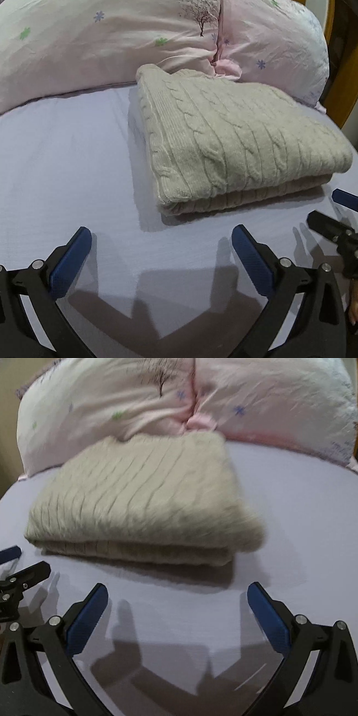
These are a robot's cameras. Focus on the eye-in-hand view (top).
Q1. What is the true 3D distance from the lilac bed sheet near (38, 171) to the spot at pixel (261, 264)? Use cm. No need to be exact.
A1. My estimate is 17 cm.

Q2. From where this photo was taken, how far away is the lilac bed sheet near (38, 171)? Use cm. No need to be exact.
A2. Roughly 11 cm.

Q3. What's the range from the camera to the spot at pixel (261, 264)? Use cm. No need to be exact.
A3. It's 7 cm away.

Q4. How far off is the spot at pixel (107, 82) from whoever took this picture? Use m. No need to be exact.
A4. The spot at pixel (107, 82) sits about 0.20 m away.

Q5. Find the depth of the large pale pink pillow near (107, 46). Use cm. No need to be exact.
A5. The depth is 16 cm.

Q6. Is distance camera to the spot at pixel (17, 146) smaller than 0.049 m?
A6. No

